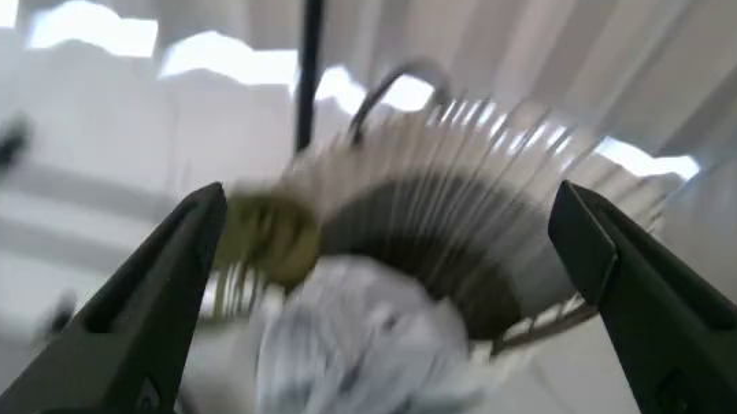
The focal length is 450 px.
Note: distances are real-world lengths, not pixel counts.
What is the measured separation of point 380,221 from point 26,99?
0.991 m

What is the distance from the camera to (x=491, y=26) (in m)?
1.127

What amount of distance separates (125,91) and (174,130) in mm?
208

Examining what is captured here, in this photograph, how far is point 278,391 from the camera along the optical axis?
394 millimetres

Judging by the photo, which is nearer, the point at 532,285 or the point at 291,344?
the point at 291,344

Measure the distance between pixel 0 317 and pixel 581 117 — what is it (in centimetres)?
141.9

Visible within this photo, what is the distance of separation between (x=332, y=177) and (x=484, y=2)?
76.2 cm

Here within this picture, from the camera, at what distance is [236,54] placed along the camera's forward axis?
1306 millimetres

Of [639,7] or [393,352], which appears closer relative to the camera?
[393,352]

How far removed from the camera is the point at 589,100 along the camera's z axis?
1.205m

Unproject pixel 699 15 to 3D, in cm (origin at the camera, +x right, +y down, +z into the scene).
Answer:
(74.6, -43.1, 100.5)

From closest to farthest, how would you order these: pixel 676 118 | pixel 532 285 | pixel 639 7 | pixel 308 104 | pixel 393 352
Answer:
1. pixel 393 352
2. pixel 308 104
3. pixel 532 285
4. pixel 639 7
5. pixel 676 118

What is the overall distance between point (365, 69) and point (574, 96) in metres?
0.576

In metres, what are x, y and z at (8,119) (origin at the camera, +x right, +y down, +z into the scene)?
(-0.873, -0.211, 1.037)

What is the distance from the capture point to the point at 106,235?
0.899 metres

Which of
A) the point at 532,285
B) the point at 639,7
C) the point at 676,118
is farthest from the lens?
the point at 676,118

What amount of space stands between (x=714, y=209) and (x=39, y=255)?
4.942 ft

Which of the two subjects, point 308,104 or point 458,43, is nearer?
point 308,104

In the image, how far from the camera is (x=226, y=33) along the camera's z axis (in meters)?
1.277

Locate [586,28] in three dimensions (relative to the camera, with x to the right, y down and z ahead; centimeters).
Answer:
(52.1, -42.6, 106.1)

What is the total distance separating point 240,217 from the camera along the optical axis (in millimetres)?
412

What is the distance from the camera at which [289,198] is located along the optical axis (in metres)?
0.458

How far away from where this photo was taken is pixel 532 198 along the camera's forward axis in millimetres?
707
